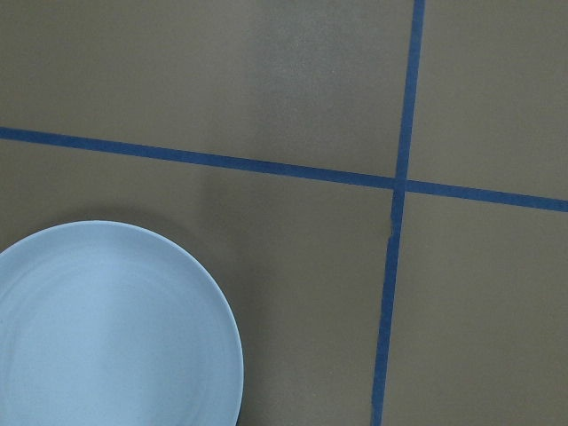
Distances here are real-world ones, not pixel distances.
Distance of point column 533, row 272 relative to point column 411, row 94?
0.186 m
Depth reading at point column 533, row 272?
0.350 m
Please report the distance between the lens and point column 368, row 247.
0.347 m
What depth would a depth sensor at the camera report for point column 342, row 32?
0.362 m
